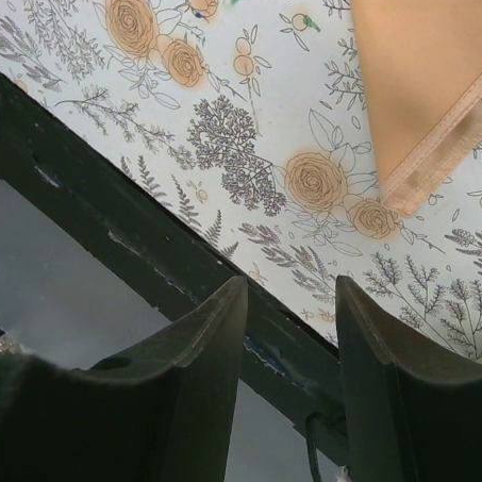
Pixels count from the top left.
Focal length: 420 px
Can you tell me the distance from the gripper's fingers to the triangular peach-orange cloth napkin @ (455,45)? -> 12.6 centimeters
